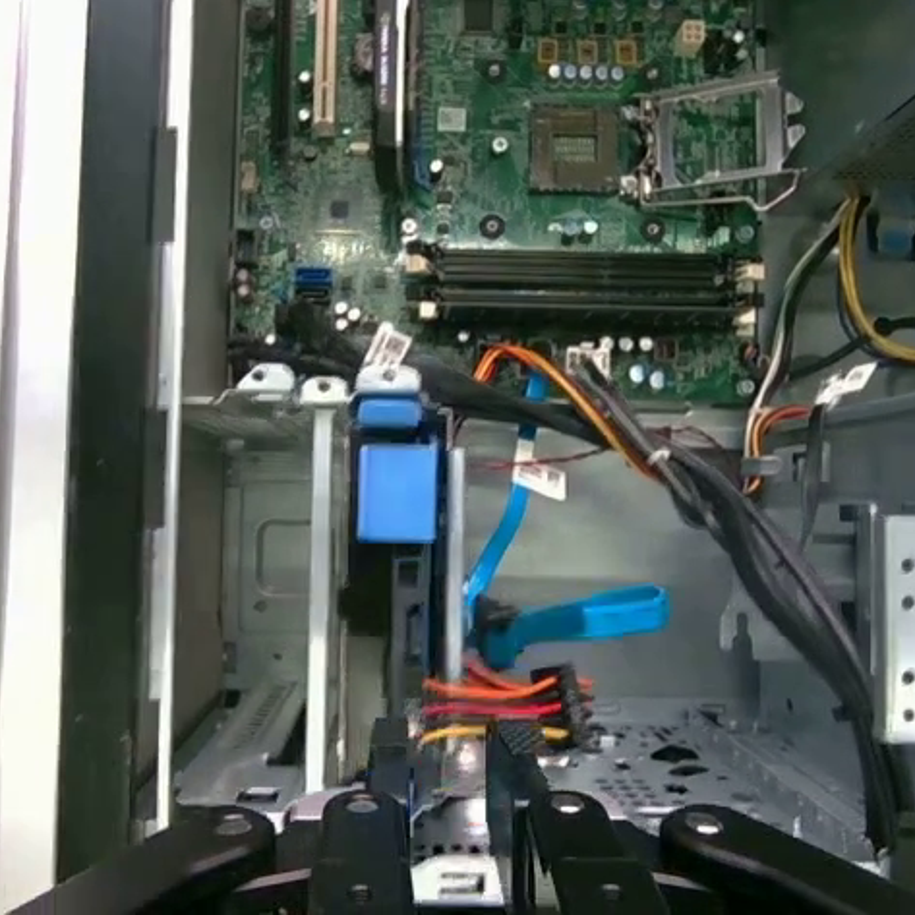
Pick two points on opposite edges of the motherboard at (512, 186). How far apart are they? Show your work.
Physical size ~ 23.4 cm
Edge pixels: (239, 175), (755, 197)
Size in the image = sqrt((755 - 239)**2 + (197 - 175)**2) = 516 px
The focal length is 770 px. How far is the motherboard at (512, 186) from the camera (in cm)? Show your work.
Distance = focal length * physical size / size in the image = 770 * 23.4 / 516 = 34.9 cm
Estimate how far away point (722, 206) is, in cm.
34.8
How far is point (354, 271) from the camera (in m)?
0.356
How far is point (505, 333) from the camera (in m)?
0.348
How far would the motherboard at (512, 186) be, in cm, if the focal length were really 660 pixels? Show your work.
Distance = focal length * physical size / size in the image = 660 * 23.4 / 516 = 29.9 cm
